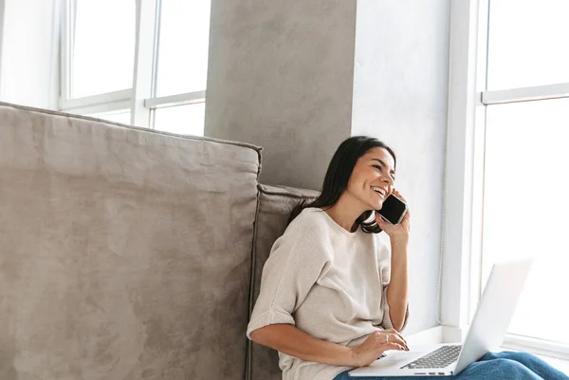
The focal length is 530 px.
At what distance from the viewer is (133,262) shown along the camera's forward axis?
3.92 ft

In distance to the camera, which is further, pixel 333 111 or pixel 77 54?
pixel 77 54

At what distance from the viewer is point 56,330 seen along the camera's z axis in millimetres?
1068

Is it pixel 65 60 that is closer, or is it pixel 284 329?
pixel 284 329

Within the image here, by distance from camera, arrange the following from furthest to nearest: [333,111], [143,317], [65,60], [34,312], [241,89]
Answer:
[65,60] > [241,89] > [333,111] > [143,317] > [34,312]

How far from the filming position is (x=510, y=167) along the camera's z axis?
81.0 inches

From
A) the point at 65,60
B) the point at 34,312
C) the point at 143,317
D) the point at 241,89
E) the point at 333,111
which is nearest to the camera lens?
the point at 34,312

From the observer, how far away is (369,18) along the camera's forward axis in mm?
1763

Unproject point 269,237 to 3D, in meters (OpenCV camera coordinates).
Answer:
(-0.04, 0.14, 1.51)

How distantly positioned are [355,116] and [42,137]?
0.98 meters

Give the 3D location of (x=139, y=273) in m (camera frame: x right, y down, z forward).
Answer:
(-0.33, 0.19, 1.21)

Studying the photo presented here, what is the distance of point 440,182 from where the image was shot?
2.10 metres

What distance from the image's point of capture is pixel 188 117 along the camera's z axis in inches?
110

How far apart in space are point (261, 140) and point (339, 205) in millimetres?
645

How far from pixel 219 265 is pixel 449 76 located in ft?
4.22

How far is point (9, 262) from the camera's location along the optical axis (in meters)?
1.00

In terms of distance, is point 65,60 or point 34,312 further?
point 65,60

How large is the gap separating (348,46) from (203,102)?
1138 mm

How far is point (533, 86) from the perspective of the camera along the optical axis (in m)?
1.95

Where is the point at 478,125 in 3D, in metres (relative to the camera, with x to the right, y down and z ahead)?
(0.76, -0.25, 2.10)

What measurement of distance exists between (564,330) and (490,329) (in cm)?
85

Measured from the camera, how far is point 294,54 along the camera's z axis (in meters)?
1.88

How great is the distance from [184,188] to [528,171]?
136cm
